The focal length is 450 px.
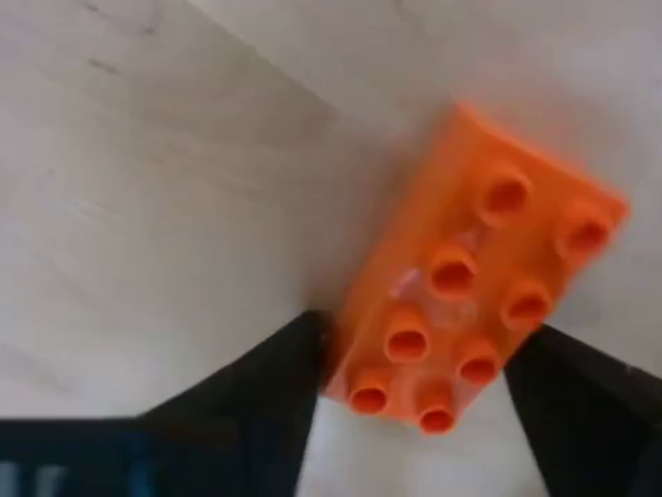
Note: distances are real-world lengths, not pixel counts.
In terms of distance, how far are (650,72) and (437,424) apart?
8.4 centimetres

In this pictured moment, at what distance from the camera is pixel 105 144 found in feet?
0.309

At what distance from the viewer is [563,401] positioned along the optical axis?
7.3 centimetres

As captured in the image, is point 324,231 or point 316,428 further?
point 316,428

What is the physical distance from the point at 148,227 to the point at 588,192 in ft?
0.296

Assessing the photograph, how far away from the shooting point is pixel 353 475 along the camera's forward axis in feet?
0.503

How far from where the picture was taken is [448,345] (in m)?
0.084

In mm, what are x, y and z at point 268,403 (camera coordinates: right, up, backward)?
(-9, -23, -67)

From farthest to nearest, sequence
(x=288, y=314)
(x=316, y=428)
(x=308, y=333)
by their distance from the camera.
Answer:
(x=316, y=428), (x=288, y=314), (x=308, y=333)

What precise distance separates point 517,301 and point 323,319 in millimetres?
52

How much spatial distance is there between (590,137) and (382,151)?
0.145 feet

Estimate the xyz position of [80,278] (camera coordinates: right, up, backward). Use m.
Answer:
(-0.060, -0.007, -0.112)

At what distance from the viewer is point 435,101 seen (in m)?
0.087

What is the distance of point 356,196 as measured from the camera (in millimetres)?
98

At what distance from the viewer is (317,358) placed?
0.311ft

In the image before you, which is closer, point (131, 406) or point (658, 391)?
point (658, 391)

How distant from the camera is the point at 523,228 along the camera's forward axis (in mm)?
73

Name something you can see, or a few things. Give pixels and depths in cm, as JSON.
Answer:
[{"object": "table", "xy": [88, 164], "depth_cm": 9.7}, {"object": "orange block", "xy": [477, 298], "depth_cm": 7.9}]
